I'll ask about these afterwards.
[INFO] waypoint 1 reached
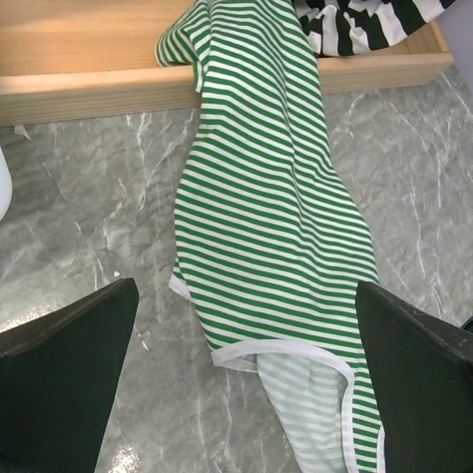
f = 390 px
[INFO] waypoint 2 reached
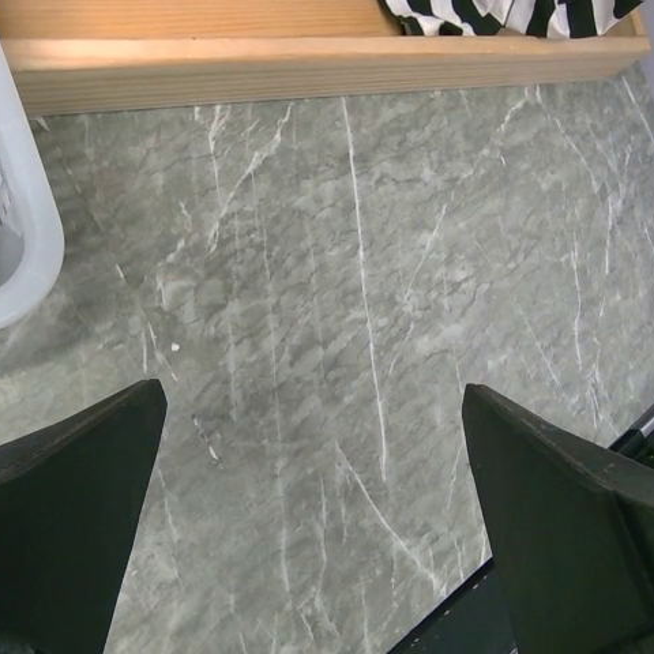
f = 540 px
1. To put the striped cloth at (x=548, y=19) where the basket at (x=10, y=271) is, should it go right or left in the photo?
Left
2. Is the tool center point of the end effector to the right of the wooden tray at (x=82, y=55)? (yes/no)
Yes
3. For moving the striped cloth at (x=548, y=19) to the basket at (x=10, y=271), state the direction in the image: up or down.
Down
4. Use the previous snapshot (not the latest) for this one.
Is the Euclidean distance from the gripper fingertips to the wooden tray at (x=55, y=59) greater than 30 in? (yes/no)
No
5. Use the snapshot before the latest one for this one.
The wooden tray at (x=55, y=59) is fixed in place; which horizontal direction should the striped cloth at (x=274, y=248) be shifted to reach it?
Left
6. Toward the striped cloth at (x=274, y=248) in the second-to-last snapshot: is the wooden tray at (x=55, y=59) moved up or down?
Down
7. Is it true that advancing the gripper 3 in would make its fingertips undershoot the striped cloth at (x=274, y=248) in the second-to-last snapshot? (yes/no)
Yes
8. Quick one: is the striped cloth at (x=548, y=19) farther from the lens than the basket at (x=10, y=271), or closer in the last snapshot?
Farther
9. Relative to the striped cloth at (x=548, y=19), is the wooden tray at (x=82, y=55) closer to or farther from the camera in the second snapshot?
Closer
